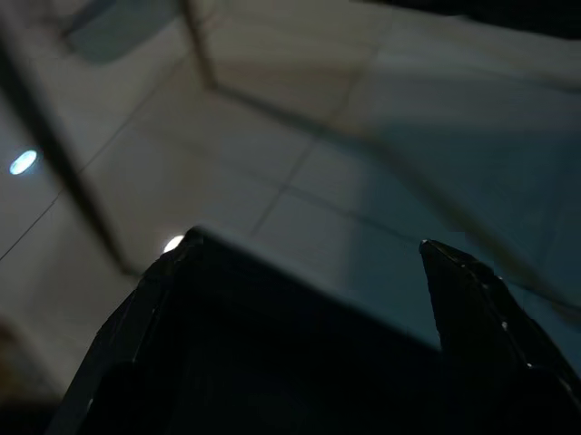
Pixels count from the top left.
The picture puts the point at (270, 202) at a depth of 869 millimeters.
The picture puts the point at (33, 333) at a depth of 803 millimeters.
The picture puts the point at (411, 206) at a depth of 814 millimeters.
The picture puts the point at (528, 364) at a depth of 65 millimeters.
